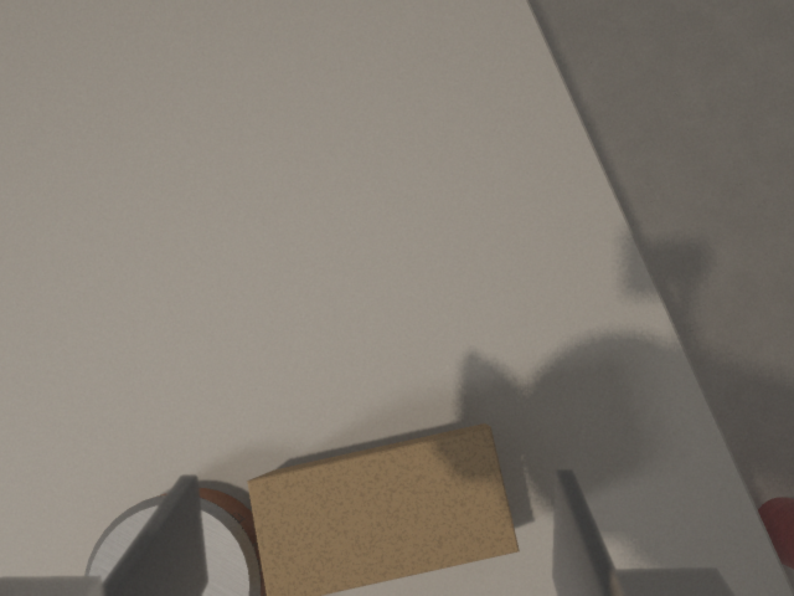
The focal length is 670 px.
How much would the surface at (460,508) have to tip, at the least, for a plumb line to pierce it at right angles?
approx. 0°
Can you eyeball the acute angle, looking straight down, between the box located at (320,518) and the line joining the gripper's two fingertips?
approx. 11°
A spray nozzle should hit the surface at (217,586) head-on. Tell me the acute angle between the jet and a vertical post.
approx. 0°
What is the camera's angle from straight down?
approx. 10°
